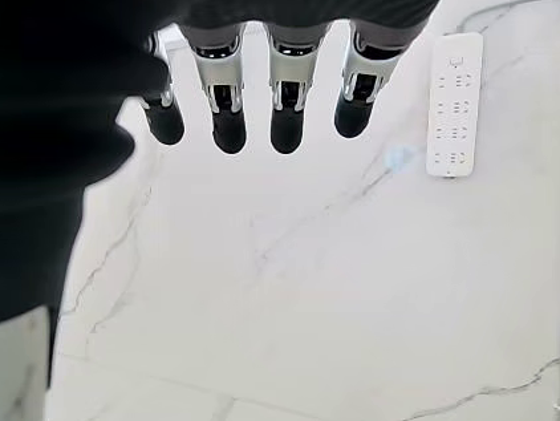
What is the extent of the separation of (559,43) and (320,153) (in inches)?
15.99

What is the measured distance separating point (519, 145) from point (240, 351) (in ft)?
2.434

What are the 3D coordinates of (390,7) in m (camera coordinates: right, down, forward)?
(0.022, -0.041, 0.087)

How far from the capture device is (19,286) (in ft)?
0.192

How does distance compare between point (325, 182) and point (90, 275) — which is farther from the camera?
point (90, 275)

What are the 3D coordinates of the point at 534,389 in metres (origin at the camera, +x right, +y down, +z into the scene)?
(0.442, 0.314, 0.766)

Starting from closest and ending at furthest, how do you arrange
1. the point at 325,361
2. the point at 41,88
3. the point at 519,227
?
the point at 41,88 → the point at 519,227 → the point at 325,361

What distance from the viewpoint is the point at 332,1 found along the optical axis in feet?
0.270

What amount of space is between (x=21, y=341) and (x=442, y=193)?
0.770 meters

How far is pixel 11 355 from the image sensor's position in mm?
65

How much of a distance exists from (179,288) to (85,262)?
1.168 ft

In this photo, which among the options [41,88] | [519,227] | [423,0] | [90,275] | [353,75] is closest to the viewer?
[41,88]

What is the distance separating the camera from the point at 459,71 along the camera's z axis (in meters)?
0.686

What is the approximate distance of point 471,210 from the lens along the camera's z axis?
0.748m

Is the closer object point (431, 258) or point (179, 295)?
point (431, 258)

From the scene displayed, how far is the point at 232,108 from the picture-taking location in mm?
156

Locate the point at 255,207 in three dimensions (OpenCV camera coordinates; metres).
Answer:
(-0.055, -0.004, 0.927)

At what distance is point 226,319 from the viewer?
1.034 metres

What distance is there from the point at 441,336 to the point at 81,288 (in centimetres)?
101.6

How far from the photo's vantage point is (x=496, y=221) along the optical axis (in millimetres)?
734

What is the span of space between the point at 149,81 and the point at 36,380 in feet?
0.181

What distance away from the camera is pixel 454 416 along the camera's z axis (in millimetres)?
838
